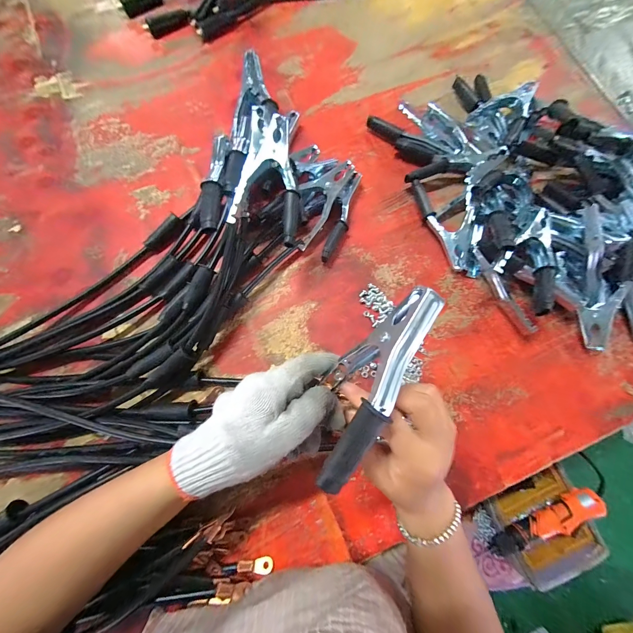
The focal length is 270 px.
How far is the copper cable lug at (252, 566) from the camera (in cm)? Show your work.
Endpoints: (236, 571), (273, 563)
Actual size ~ 4.1 cm
Size in the image = sqrt((273 - 236)**2 + (571 - 563)**2) = 38 px
Distance from the camera = focal length * actual size / size in the image = 270 * 4.1 / 38 = 29.1 cm
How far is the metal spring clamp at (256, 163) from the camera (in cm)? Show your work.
Endpoints: (260, 106), (233, 225)
Actual size ~ 14.2 cm
Size in the image = sqrt((260 - 233)**2 + (225 - 106)**2) = 122 px
Distance from the camera = focal length * actual size / size in the image = 270 * 14.2 / 122 = 31.4 cm
